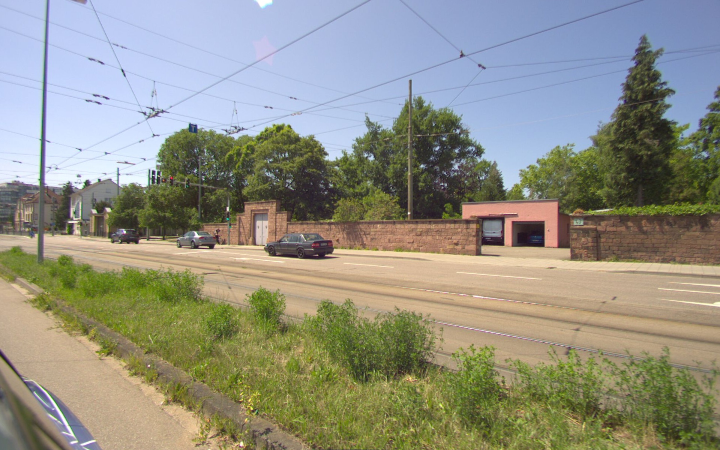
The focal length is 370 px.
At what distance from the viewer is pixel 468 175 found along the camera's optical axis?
64.9 m

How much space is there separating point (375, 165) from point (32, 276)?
34.2m

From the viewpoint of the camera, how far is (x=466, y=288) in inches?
403

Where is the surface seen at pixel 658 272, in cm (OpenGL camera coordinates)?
(1028, -160, -1265)

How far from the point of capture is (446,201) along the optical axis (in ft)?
142

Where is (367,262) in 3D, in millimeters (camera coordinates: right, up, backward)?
(633, -1879, -18492)

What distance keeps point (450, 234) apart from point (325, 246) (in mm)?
7007

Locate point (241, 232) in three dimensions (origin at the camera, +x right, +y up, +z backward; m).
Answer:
(-10.72, -0.82, -35.45)

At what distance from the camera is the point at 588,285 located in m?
10.8

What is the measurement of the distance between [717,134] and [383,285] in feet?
193

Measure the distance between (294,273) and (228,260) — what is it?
8631 millimetres

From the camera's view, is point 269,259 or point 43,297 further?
point 269,259

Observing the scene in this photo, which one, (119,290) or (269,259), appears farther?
(269,259)

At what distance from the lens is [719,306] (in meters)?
7.99

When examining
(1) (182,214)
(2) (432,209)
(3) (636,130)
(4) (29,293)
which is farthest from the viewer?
(1) (182,214)

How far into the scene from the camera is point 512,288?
1059cm

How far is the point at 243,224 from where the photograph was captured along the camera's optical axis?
35187mm

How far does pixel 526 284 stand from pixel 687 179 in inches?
2309

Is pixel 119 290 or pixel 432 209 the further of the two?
pixel 432 209

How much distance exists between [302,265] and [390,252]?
7242mm

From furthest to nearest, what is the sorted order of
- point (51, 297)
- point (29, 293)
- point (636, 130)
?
point (636, 130), point (29, 293), point (51, 297)

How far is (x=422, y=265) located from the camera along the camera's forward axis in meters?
16.8

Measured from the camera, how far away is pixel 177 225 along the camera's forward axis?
190ft
